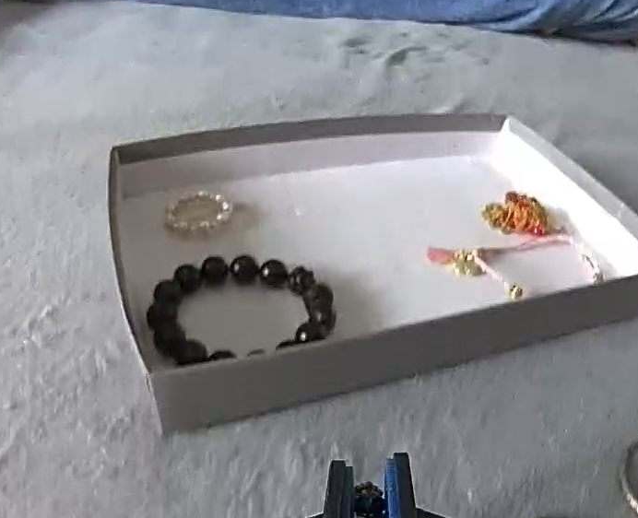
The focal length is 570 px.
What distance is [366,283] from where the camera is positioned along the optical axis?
289 millimetres

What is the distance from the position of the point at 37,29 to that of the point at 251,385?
680mm

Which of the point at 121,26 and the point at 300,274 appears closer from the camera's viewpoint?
the point at 300,274

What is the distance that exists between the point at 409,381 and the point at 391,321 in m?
0.04

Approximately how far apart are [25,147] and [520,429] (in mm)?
385

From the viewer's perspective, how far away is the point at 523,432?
0.22 meters

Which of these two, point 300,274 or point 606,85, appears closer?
point 300,274

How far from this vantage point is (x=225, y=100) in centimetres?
47.2

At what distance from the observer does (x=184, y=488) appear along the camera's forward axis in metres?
0.19

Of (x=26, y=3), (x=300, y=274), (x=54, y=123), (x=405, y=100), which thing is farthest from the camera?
(x=26, y=3)

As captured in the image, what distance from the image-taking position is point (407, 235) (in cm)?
32.9

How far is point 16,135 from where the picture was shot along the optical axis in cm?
40.3

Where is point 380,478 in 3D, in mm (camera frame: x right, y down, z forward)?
(22, 81, 199)

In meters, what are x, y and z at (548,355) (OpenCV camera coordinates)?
(0.112, 0.045, 0.259)

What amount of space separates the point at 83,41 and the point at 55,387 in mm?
529

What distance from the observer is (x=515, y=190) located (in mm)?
389

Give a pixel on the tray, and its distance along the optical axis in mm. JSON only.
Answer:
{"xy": [188, 407], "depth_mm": 200}

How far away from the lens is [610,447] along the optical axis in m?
0.22
